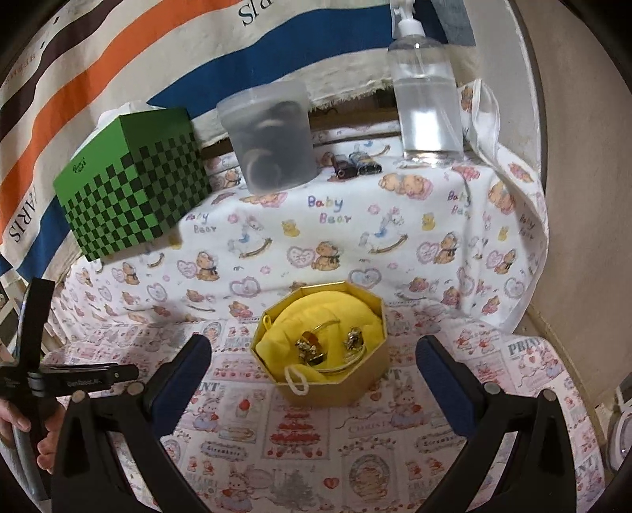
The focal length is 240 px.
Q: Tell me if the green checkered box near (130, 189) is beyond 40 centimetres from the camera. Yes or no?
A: No.
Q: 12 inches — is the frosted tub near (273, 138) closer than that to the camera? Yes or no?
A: Yes.
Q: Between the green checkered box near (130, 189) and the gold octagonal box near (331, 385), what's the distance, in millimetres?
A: 244
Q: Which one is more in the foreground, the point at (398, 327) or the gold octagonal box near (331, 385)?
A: gold octagonal box near (331, 385)
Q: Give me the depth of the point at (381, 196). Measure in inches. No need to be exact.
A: 8
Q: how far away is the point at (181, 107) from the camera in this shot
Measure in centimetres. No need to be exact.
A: 23
